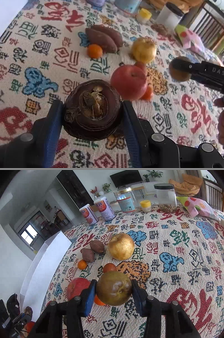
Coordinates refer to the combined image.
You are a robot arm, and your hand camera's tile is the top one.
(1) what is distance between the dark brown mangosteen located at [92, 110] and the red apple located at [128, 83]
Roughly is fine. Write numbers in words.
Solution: eighteen centimetres
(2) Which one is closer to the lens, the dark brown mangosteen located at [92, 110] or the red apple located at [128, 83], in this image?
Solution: the dark brown mangosteen
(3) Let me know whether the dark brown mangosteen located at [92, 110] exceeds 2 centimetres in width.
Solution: yes
